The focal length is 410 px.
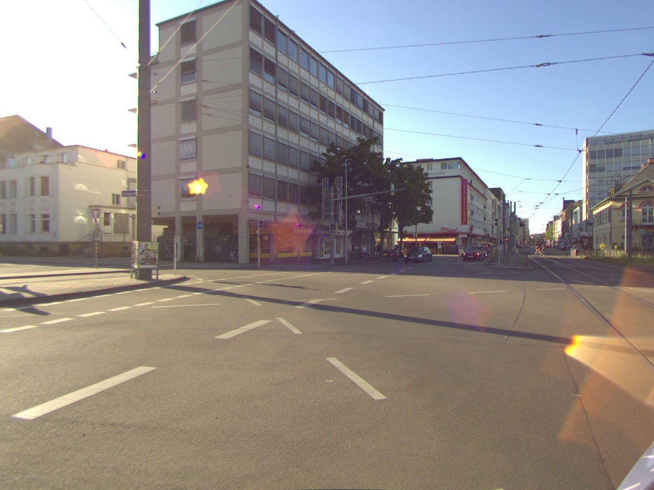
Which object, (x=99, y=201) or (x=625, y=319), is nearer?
(x=625, y=319)

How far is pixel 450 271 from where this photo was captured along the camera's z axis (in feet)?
71.2

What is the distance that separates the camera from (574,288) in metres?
13.5

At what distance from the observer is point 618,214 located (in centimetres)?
6370

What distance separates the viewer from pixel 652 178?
60.5m

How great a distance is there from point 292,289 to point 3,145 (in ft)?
197

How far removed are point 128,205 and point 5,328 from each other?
153 feet

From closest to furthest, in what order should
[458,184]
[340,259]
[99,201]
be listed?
[340,259] < [99,201] < [458,184]

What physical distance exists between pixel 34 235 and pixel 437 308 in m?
47.1

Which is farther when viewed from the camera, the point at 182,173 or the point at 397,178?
the point at 397,178

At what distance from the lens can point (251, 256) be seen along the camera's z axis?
34890 mm

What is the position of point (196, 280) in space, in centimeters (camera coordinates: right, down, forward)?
(-491, 129, 1558)

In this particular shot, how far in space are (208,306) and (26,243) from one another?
4427 cm

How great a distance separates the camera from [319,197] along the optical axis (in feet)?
119

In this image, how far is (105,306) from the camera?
9.32 meters

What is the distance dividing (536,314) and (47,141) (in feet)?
233

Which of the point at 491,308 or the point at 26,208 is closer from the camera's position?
the point at 491,308

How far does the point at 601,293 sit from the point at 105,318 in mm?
13152

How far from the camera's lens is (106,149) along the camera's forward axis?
51915mm

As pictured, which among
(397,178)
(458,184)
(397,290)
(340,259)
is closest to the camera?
(397,290)

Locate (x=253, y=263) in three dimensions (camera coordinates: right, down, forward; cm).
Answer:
(-552, 135, 3066)

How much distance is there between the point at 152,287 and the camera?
42.3 feet

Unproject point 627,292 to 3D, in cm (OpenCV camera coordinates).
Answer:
(914, 140, 1200)
